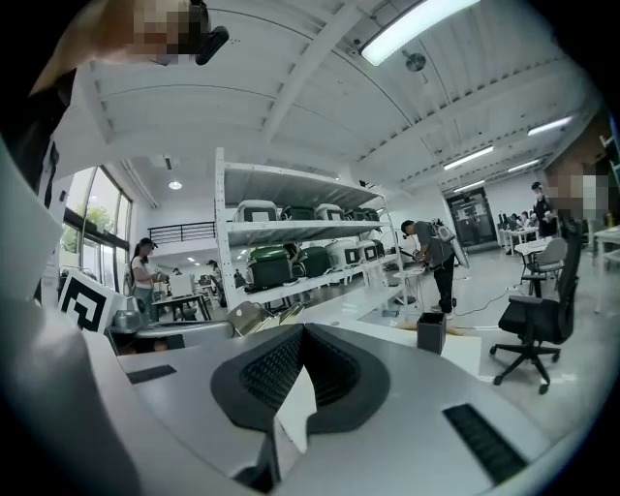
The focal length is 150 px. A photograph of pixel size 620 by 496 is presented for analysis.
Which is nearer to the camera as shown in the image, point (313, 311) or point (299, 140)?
point (313, 311)

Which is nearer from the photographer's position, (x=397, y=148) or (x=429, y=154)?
(x=397, y=148)

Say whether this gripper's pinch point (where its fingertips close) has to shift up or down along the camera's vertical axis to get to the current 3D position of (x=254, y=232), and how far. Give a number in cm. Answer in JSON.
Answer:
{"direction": "up", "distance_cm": 17.2}

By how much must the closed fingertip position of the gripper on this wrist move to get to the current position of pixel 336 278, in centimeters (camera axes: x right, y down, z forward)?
(22.2, 15.1, 94.7)

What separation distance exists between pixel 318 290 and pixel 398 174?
374.7 centimetres

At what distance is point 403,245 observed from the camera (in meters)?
2.418

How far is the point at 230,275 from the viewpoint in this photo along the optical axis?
683 mm

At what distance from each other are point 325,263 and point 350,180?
164.7 cm

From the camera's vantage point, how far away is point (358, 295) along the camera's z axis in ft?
5.520

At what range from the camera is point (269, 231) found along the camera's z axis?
3.122 ft

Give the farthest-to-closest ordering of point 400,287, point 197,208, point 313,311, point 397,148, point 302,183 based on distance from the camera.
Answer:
point 197,208
point 397,148
point 400,287
point 313,311
point 302,183

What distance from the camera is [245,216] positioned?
0.916m

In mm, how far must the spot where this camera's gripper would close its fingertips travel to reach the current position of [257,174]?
1060

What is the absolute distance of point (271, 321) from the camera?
0.175 m

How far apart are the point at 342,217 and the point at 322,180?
42.2 cm

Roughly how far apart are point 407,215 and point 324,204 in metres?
4.133

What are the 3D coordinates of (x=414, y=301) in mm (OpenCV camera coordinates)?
(1897, 905, 2180)

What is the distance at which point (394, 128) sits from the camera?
5.312ft

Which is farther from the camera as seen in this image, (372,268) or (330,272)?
(372,268)

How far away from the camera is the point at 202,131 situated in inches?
42.53

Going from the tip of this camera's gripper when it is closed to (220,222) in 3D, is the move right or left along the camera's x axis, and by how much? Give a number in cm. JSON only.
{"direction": "left", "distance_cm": 45.3}

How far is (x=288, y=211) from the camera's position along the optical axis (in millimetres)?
1126

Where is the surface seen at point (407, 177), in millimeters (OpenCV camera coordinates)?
(2655, -1950, 3195)

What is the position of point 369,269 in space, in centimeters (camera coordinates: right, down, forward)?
(93.3, 28.4, 208.3)

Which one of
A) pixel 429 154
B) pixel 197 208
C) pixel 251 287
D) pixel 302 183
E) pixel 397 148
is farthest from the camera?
pixel 197 208

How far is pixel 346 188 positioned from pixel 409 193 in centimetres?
383.1

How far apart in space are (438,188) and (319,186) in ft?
14.803
